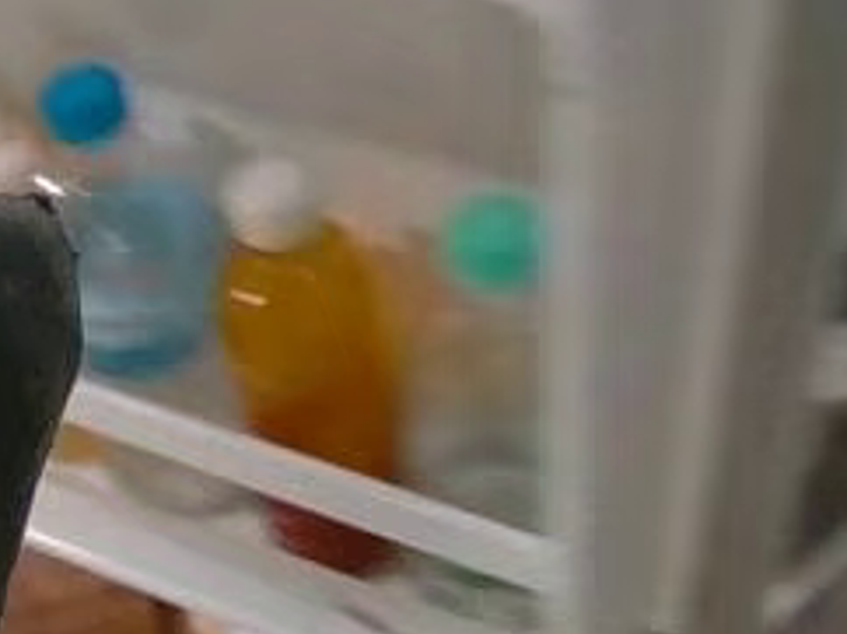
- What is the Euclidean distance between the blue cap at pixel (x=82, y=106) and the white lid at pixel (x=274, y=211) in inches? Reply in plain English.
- Around 3.1 in.
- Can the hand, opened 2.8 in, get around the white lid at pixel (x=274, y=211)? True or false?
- True
